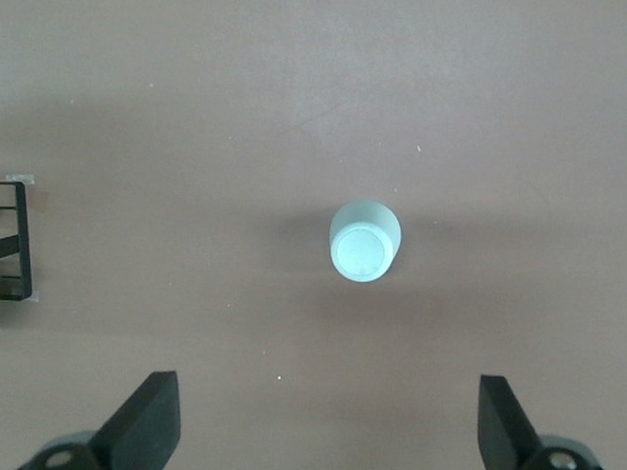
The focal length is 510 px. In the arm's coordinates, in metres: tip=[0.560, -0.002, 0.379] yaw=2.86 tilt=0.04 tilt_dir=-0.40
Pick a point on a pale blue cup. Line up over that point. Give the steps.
Pale blue cup: pixel (366, 227)
Going straight down, the gripper lands at: (367, 231)
Error right in the image ≈ 0.000 m
Error up in the image ≈ 0.004 m
Image right, in the arm's axes = (cos(yaw), sin(yaw)) = (cos(2.86), sin(2.86)) = (-0.961, 0.278)
Image up, in the arm's axes = (-sin(yaw), cos(yaw)) = (-0.278, -0.961)
Move = error right · image right + error up · image up = 0.000 · (-0.961, 0.278) + 0.004 · (-0.278, -0.961) = (-0.001, -0.004) m
Target = tip + move = (0.560, -0.002) + (-0.001, -0.004) = (0.559, -0.006) m
Length of the move = √((-0.001)² + (-0.004)²) = 0.004 m
Already lined up (within 0.02 m)? 0.004 < 0.02, so yes
